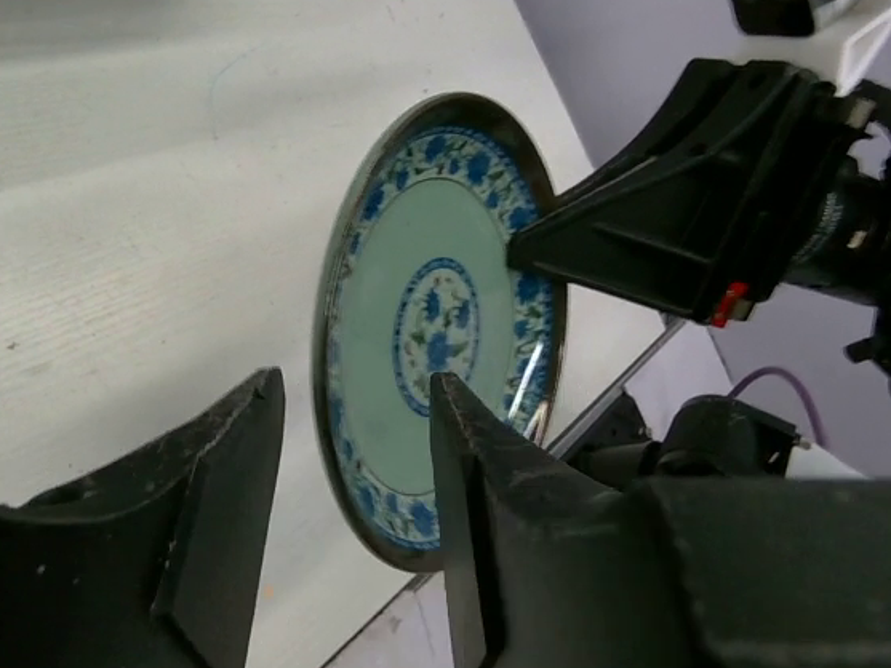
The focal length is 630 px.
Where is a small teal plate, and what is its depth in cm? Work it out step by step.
Pixel: (423, 299)
Edge pixels: (418, 571), (461, 94)
Apparent size = sqrt((461 - 418)^2 + (571 - 94)^2) = 479 px
Real size ≈ 14.8 cm
Distance = focal length * real size / apparent size = 630 * 14.8 / 479 = 19.5 cm
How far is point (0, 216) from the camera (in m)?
0.301
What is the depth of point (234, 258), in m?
0.371
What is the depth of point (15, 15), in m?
0.327
